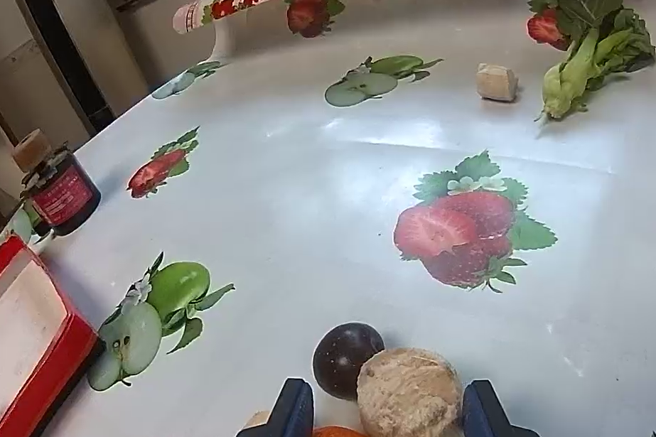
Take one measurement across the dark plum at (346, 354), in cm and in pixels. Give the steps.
Physical size ~ 2.7 cm
Endpoints: (326, 391), (363, 323)
Size in the image = sqrt((363 - 326)**2 + (391 - 323)**2) = 77 px
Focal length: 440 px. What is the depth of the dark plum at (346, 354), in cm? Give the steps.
Distance = focal length * physical size / size in the image = 440 * 2.7 / 77 = 15.4 cm
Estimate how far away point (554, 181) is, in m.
0.210
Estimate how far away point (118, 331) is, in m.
0.214
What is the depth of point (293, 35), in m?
0.429
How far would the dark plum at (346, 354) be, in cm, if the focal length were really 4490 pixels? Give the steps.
Distance = focal length * physical size / size in the image = 4490 * 2.7 / 77 = 157.4 cm
